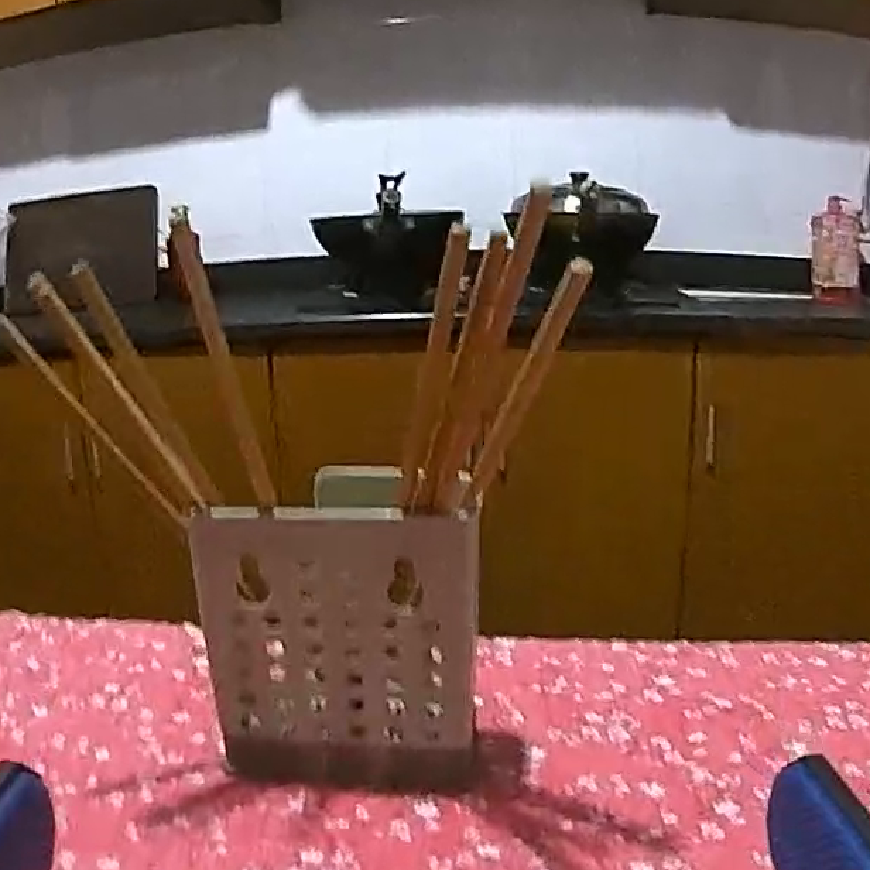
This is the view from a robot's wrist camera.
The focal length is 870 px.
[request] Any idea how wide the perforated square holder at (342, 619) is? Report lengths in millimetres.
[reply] 127 millimetres
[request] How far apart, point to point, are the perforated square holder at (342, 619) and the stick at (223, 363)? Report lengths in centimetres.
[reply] 12.7 centimetres
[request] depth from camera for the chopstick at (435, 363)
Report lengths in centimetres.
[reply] 31.7 centimetres
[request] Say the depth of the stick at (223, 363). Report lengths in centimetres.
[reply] 34.1 centimetres
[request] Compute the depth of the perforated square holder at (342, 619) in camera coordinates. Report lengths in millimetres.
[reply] 391 millimetres
